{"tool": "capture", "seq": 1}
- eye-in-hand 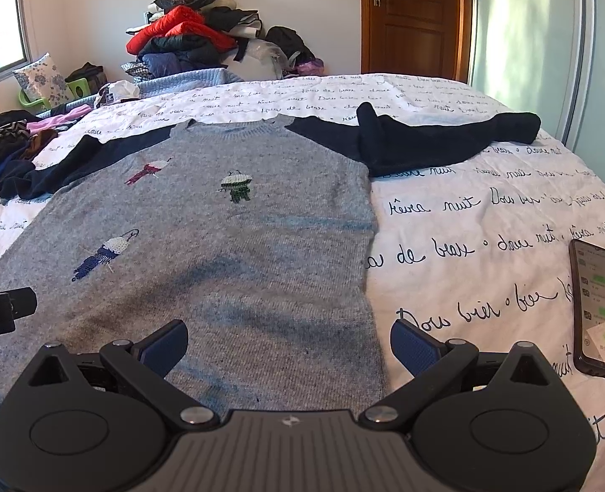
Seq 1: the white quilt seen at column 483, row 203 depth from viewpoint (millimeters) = 291
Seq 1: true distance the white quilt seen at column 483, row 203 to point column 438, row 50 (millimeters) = 2631
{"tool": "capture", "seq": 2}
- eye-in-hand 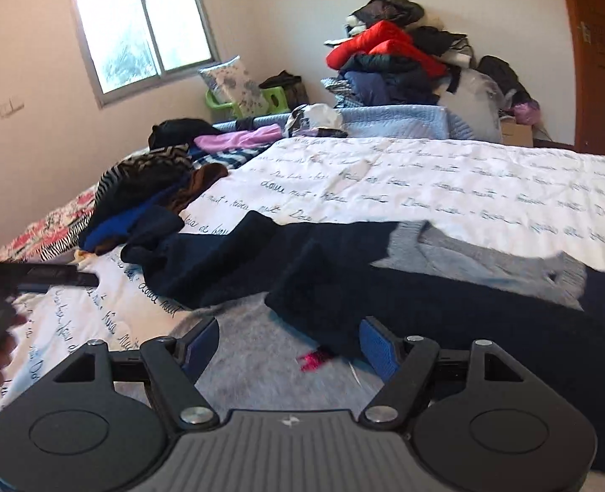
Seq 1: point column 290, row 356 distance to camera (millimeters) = 176
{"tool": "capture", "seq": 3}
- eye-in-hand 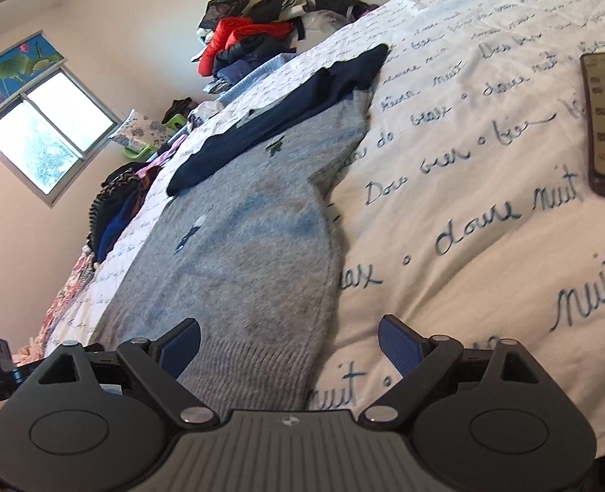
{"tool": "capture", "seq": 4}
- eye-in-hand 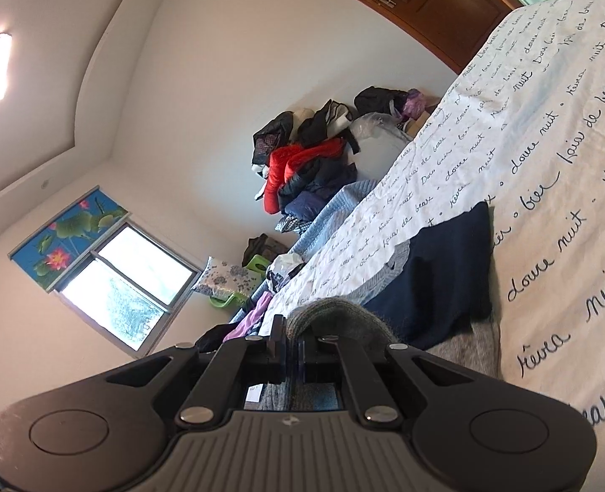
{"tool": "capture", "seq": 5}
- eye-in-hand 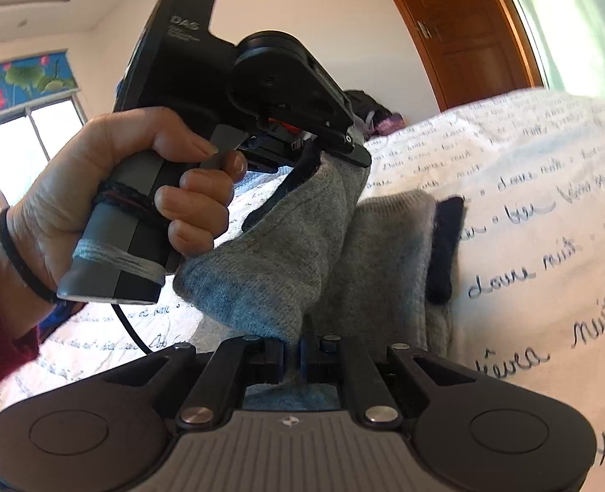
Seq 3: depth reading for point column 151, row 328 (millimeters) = 293
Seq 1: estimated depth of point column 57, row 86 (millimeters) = 1614
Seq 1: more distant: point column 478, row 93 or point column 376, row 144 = point column 478, row 93
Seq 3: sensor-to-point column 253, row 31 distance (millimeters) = 1672
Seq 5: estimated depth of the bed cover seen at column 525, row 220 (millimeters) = 202
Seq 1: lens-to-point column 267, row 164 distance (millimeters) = 366
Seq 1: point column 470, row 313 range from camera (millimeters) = 192
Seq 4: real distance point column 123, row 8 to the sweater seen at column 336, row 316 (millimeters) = 2957
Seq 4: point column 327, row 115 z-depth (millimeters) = 2084
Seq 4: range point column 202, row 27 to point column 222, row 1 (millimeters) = 298
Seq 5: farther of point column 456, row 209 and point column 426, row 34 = point column 426, row 34
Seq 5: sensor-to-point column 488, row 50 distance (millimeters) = 1763
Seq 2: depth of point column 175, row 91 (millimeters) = 2004
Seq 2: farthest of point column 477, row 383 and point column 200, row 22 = point column 200, row 22
